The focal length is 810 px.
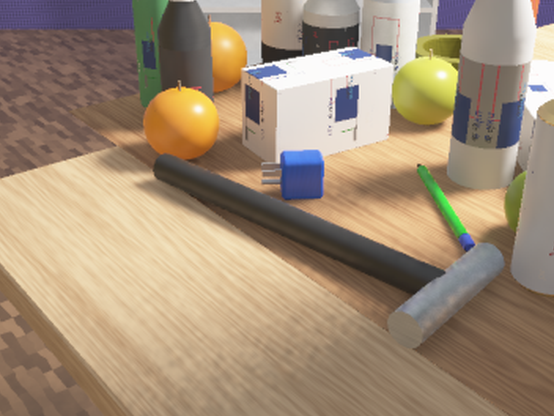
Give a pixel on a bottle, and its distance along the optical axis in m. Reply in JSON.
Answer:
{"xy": [184, 41], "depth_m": 0.767}

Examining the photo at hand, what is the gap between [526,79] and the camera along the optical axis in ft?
2.19

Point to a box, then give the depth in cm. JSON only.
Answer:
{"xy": [317, 103], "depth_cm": 73.2}

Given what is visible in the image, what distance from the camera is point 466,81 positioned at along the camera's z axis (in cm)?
67.3

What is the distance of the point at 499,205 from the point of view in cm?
68.2

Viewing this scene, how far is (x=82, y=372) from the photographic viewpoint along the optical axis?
0.52 m

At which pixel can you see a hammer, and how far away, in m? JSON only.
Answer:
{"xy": [350, 249], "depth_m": 0.583}

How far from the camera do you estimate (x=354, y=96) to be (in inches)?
29.62

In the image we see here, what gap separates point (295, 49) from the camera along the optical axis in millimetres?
918

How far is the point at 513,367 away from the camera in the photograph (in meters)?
0.50

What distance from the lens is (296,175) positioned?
675 mm
